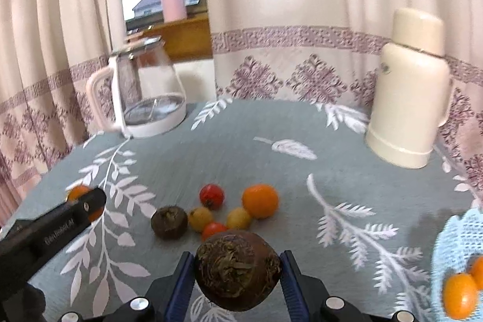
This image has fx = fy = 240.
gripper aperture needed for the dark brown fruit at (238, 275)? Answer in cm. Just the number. 3.9
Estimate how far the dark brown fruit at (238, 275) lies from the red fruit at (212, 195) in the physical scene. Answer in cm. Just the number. 17.7
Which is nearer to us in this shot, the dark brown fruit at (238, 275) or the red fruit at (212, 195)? dark brown fruit
